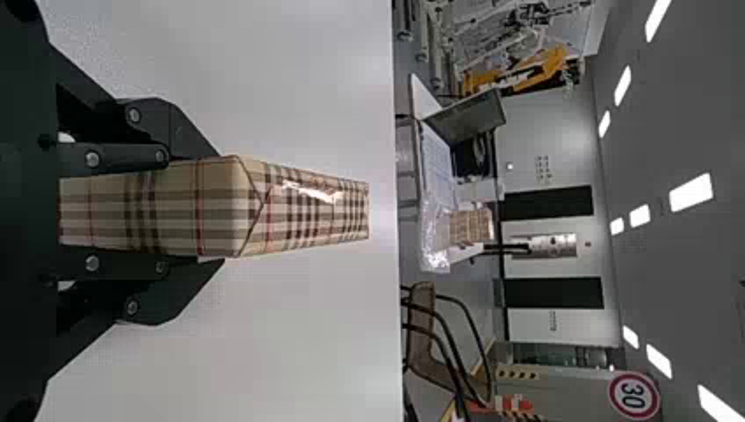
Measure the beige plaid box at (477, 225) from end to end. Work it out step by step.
Physical span ≈ 13.5 cm
Opposite edges: (450, 229), (492, 224)
Span in pixels = √((492 - 450)² + (229 - 224)²) = 42 px
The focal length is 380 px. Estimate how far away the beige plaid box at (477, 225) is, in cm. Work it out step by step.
Depth = focal length · physical span / span in pixels = 380 · 13.5 / 42 = 122.1 cm
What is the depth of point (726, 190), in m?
3.701
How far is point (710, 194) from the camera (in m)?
3.978
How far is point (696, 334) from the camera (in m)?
4.656
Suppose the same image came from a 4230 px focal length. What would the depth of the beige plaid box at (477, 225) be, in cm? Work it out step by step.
Depth = focal length · physical span / span in pixels = 4230 · 13.5 / 42 = 1359.6 cm
